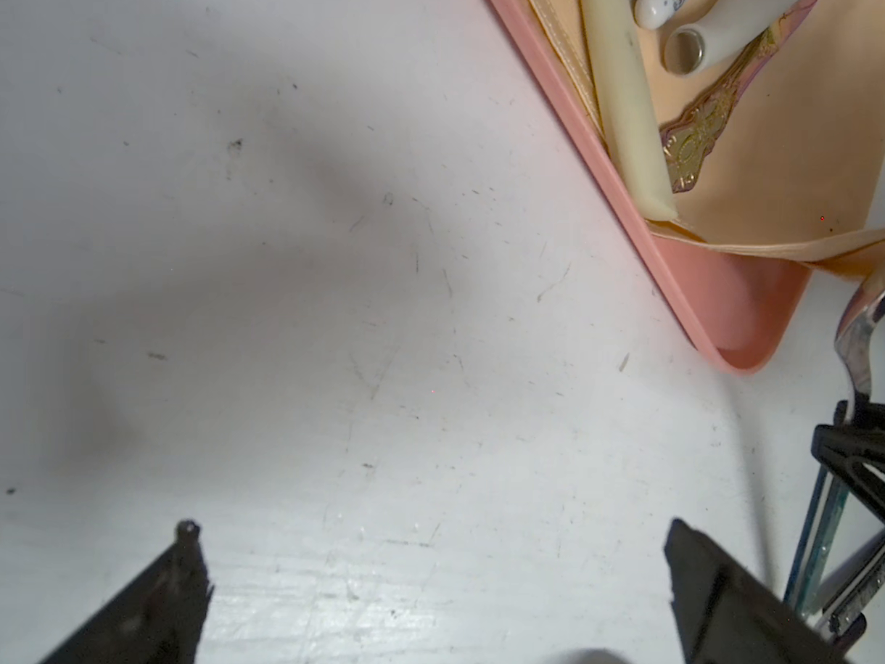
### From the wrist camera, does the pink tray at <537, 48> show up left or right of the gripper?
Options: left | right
right

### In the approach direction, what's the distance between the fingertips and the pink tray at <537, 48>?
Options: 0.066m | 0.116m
0.116m

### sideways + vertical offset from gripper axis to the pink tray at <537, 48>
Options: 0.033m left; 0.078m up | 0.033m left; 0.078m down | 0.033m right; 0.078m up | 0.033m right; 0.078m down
0.033m right; 0.078m up

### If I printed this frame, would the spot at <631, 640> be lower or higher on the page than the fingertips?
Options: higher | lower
lower

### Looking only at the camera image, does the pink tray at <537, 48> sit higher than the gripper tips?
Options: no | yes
yes

